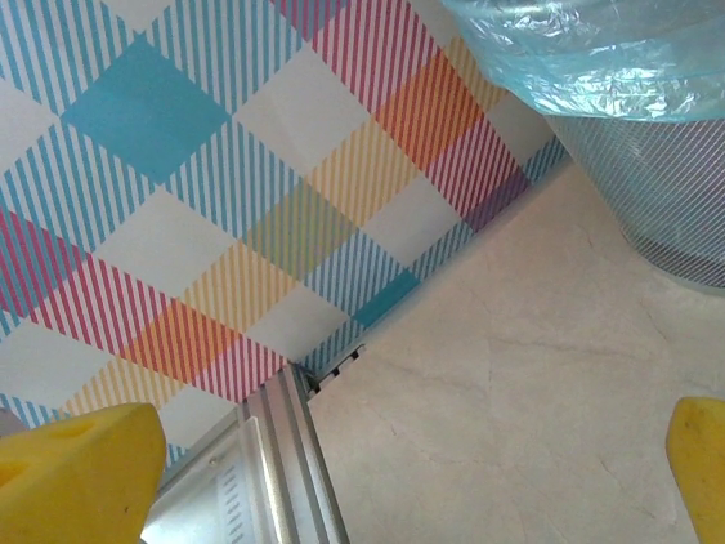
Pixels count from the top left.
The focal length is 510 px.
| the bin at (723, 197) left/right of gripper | right |
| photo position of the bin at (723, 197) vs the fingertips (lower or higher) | higher |
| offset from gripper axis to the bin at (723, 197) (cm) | right 17.0 and down 2.9 |
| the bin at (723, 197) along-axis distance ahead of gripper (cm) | 18.7 |
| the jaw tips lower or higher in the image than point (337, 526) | higher |
